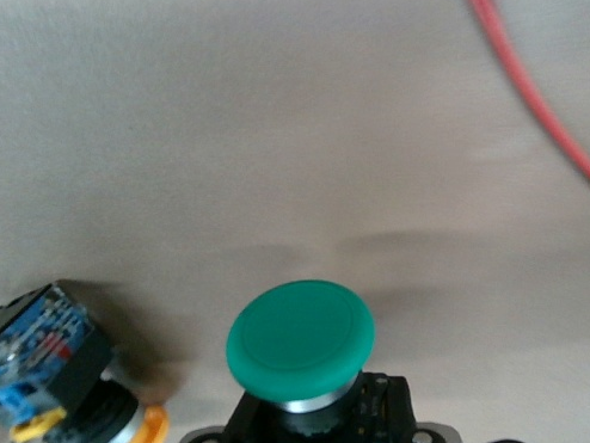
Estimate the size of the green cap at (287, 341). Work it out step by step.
Real size: about 3.9 cm
Opposite edges: (225, 350), (374, 330)
Apparent size = sqrt((374 - 225)^2 + (350 - 330)^2) = 150 px
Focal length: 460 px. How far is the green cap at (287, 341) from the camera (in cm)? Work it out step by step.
Depth = focal length * real size / apparent size = 460 * 3.9 / 150 = 12.0 cm
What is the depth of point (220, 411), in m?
0.208
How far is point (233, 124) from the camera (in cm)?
14.5
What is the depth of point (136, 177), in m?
0.154
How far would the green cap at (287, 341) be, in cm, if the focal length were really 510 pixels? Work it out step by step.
Depth = focal length * real size / apparent size = 510 * 3.9 / 150 = 13.3 cm
